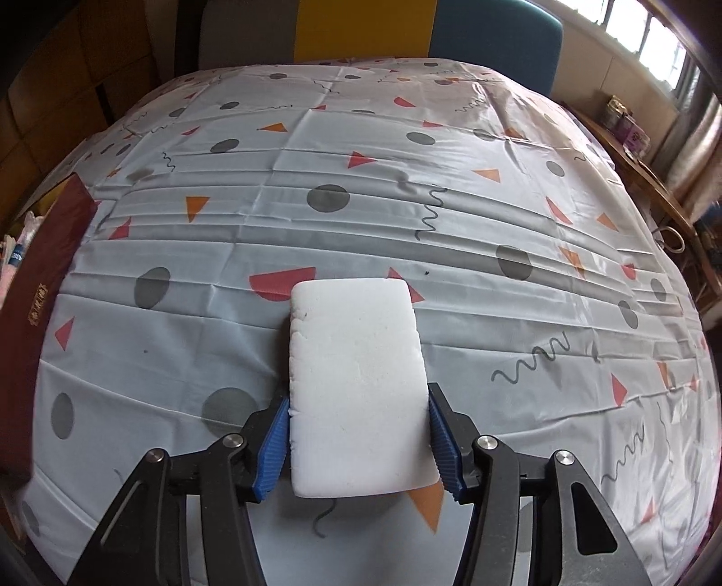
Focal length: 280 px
**Could you work out the distance between the spot at pixel (439, 90) and the spot at pixel (415, 515)? Use m. Digits only.**
0.50

**Depth estimate for the spot at pixel (415, 515), please. Use m. Digits only.**
0.10

**Work out which of the spot at pixel (582, 440) and the spot at pixel (439, 90) is closer to the camera.**
spot at pixel (582, 440)

**Which is nearer to us in this shot, the spot at pixel (226, 438) or the spot at pixel (297, 331)?**
spot at pixel (226, 438)

**How far away from the viewer does the spot at pixel (449, 540) sit? Use m. Digits only.**
0.09

**How far is the spot at pixel (306, 369) from where the picture was taken? Use m. Digits only.**
0.11

